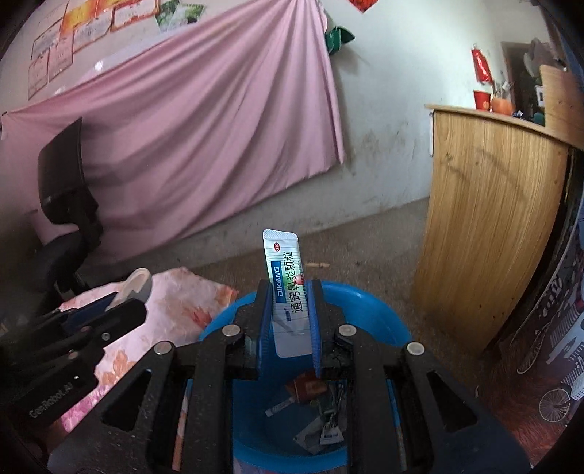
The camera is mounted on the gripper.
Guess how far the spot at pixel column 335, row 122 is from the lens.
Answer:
100.2 cm
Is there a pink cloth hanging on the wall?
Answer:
Yes, a pink cloth hangs across the wall at the left.
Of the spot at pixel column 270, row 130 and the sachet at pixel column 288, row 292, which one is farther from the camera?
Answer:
the spot at pixel column 270, row 130
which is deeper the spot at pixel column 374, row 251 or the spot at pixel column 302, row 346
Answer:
the spot at pixel column 374, row 251
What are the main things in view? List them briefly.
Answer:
Blue round container, white packet, gripper fingers, pink hanging cloth, patterned cloth, black chair, wooden counter
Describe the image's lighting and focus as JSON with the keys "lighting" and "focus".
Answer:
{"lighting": "moderate indoor light, with darker areas at the left and lower right", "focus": "mostly sharp"}
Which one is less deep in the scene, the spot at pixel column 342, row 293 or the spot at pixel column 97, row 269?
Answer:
the spot at pixel column 342, row 293
